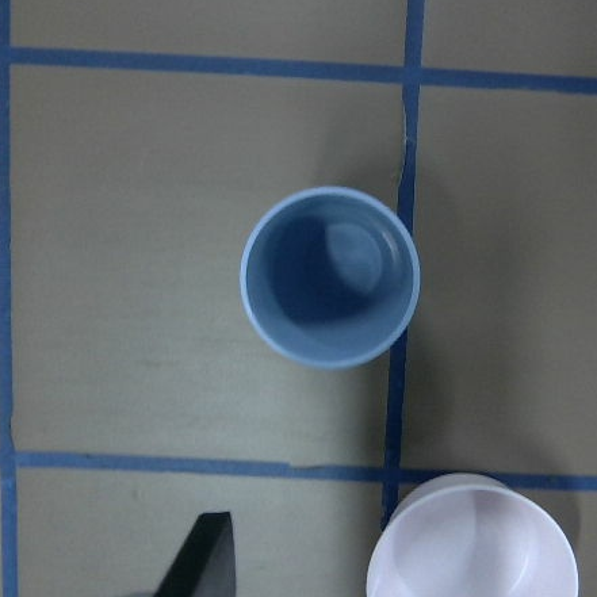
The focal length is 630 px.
The cup at <330, 261>: lateral and vertical shift needed to align the TCP? A rough figure will do. -> Translate 4 cm to the left and 6 cm up.
How far forward until the jaws are level with the cup at <330, 261>? A rough figure will do. -> Roughly 23 cm ahead of the tips.
